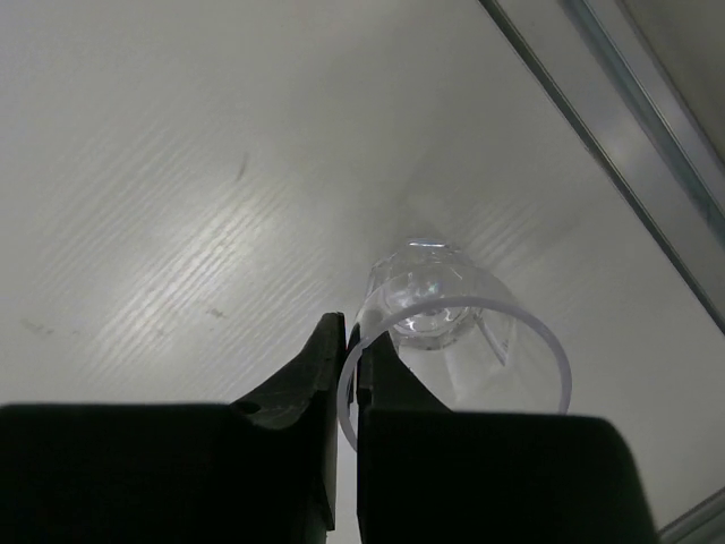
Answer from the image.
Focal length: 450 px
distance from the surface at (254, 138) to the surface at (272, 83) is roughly 2.3 cm
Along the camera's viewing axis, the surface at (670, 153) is 20.2 cm out.
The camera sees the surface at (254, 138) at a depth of 17.8 cm.
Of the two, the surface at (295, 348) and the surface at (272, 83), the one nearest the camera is the surface at (272, 83).
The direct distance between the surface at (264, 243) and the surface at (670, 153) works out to 18.8 cm.
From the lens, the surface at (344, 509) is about 6.4 cm away.
